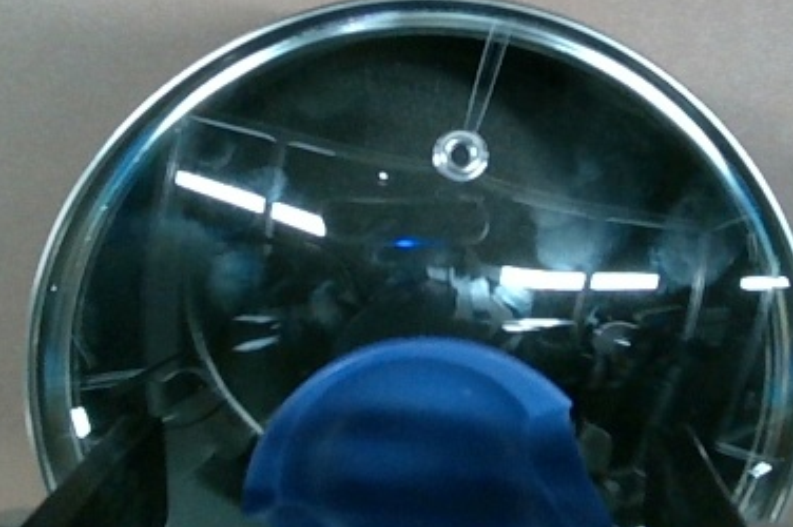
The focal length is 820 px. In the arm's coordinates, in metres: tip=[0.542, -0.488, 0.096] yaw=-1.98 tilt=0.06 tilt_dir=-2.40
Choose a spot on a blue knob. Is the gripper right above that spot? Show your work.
Blue knob: pixel (420, 500)
Spot straight below the gripper: (406, 469)
Offset right in the image ≈ 0.004 m
Offset up in the image ≈ 0.009 m (measured parallel to the ground, though from here the point appears below the landing spot)
Image right, in the arm's axes = (cos(yaw), sin(yaw)) = (cos(-1.98), sin(-1.98)) = (-0.398, -0.917)
Image up, in the arm's axes = (-sin(yaw), cos(yaw)) = (0.917, -0.398)
Move = offset right × image right + offset up × image up = 0.004 × (-0.398, -0.917) + 0.009 × (0.917, -0.398) = (0.007, -0.007) m
Goal = tip + move = (0.542, -0.488) + (0.007, -0.007) = (0.549, -0.495) m
Distance to move = √(0.007² + (-0.007)²) = 0.010 m
Lined up (within 0.02 m)? 0.010 < 0.02, so yes
